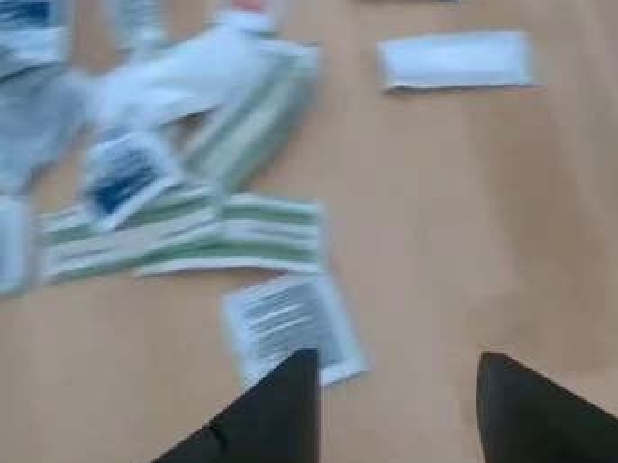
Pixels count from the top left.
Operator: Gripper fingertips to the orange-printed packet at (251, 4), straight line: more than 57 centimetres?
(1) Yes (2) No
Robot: (2)
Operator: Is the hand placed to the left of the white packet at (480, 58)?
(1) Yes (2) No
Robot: (1)
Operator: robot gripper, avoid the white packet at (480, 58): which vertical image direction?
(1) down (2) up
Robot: (1)
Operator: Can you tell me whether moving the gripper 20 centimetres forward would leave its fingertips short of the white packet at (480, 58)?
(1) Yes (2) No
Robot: (1)
